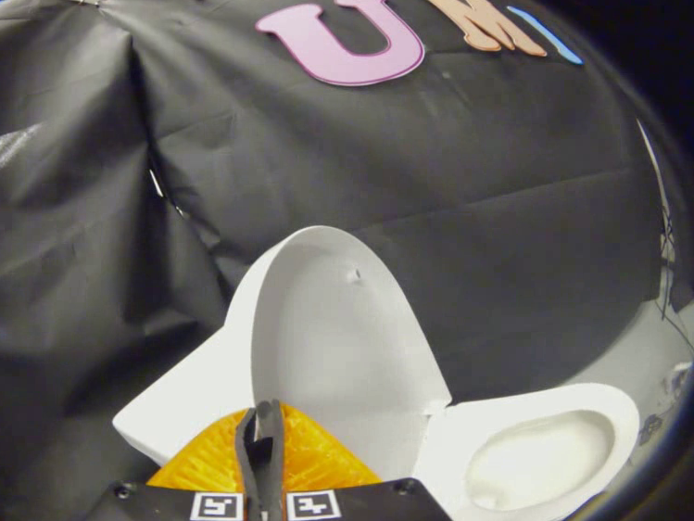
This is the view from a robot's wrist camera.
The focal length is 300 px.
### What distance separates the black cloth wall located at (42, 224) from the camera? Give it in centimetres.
25.7 centimetres

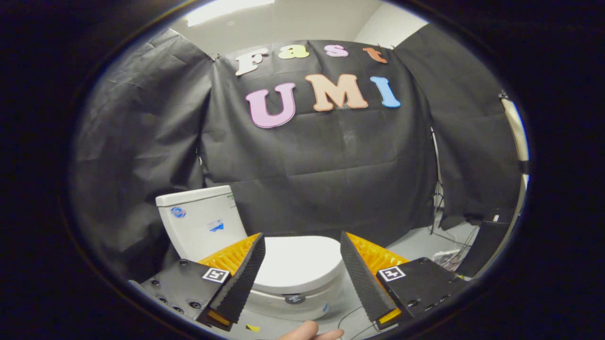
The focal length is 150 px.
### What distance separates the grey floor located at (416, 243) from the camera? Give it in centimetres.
71.3 centimetres

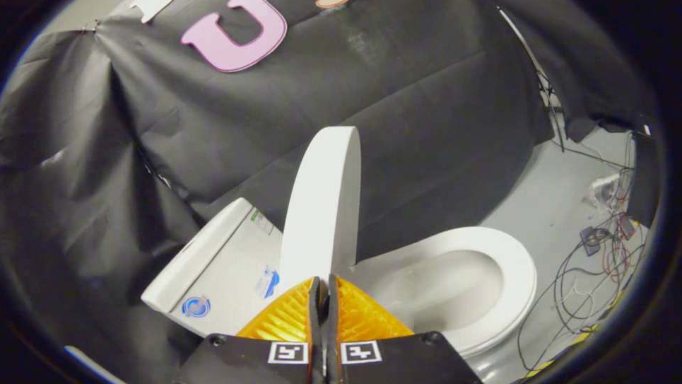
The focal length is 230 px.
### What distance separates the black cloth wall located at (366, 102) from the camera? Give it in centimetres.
60.3 centimetres

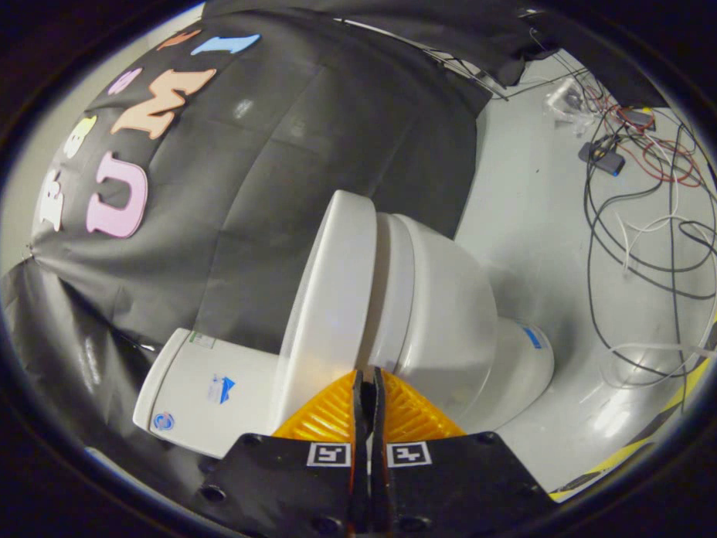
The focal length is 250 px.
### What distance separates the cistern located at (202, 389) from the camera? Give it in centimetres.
35.7 centimetres

